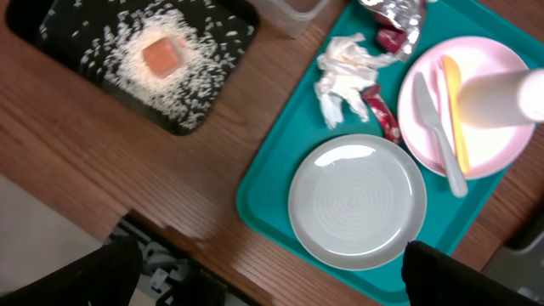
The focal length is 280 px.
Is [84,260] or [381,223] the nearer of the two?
[84,260]

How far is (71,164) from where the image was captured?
38.3 cm

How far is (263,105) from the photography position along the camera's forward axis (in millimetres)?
381

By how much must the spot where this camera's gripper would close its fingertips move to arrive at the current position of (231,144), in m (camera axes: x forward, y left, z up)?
(0.289, 0.056, 0.047)

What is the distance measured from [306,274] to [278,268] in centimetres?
4.2

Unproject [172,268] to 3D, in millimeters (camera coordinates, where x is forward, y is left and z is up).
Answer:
(369, 134, -154)

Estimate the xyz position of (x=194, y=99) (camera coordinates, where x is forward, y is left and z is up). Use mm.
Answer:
(375, 106, 74)

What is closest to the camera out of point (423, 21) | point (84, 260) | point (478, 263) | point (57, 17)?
point (84, 260)

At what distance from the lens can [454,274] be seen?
7.0 cm

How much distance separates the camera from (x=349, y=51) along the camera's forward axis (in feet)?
1.102

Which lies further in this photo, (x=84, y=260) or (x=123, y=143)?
(x=123, y=143)

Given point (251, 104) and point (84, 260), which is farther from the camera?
point (251, 104)

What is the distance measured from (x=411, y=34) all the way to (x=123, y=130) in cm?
39.6

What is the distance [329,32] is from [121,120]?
1.013 feet

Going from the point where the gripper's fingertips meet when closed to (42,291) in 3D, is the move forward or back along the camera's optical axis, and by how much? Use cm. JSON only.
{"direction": "back", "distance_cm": 3.7}

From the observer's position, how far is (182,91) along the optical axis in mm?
373

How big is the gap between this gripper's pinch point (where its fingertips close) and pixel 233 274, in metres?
0.340

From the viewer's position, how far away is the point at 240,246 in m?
0.396

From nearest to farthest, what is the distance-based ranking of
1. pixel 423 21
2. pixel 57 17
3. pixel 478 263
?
1. pixel 423 21
2. pixel 57 17
3. pixel 478 263

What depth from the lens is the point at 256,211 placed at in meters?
0.389

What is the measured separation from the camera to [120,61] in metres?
0.369

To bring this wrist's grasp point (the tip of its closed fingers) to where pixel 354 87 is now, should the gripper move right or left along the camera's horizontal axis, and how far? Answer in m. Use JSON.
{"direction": "right", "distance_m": 0.104}

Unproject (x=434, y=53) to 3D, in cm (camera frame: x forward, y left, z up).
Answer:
(36.1, -21.4, 13.3)

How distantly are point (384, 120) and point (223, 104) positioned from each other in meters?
0.218

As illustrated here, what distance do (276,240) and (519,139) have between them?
0.355 metres

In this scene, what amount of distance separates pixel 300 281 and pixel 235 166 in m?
0.193

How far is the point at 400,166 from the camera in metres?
0.382
